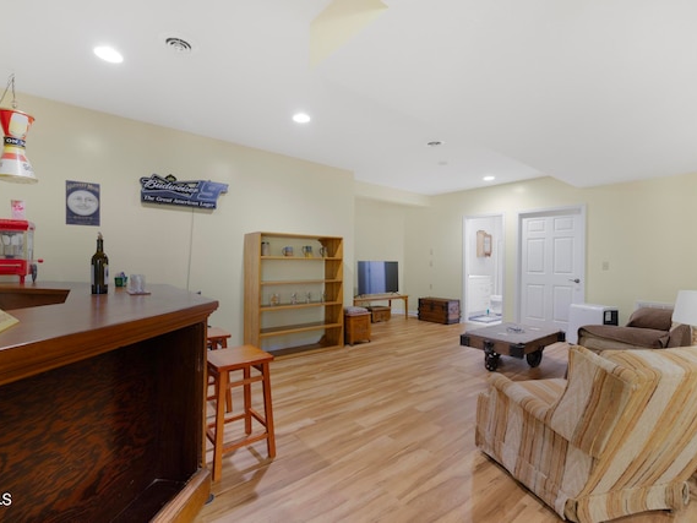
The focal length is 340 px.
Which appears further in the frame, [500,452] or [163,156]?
[163,156]

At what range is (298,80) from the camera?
268cm

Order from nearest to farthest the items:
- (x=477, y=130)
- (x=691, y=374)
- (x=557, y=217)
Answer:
(x=691, y=374) → (x=477, y=130) → (x=557, y=217)

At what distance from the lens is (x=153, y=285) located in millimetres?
1986

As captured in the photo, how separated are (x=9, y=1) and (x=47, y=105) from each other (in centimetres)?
138

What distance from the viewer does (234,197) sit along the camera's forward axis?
4.15m

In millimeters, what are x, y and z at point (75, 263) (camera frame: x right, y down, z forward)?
(-2580, 24, 3164)

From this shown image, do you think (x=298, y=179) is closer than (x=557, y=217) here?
Yes

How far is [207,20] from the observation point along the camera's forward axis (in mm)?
1993

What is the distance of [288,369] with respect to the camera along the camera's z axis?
3.78 metres

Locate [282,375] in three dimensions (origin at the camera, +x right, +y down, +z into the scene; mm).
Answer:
(-699, 1194, 3579)

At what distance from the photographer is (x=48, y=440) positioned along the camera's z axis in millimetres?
888

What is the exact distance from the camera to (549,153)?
3617 millimetres

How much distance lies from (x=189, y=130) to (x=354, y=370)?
10.5 feet

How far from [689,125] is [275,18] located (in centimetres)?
341

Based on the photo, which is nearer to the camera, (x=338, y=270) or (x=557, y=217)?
(x=338, y=270)

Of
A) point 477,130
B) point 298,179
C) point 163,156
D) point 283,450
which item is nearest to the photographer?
point 283,450

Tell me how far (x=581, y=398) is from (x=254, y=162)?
13.1ft

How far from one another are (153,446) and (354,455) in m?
1.35

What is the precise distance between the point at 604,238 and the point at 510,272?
1.44m

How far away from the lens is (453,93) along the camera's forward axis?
2.31 meters

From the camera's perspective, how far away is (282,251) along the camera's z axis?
4.60 meters

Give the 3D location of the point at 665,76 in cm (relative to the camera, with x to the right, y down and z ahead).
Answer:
(192, -112, 213)
